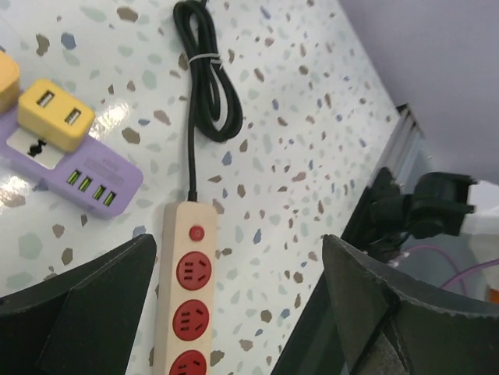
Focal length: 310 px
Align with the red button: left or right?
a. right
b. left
b
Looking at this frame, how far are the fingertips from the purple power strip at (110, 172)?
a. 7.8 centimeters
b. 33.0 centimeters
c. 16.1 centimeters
c
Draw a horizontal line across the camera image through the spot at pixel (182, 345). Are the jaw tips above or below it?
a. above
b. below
a
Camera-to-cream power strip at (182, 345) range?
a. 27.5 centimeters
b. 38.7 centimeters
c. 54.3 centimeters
a
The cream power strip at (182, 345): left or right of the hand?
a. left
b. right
a
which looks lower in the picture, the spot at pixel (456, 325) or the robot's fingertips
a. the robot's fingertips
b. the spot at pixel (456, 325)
b
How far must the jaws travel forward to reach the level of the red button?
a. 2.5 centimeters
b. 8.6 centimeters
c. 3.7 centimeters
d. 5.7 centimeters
b
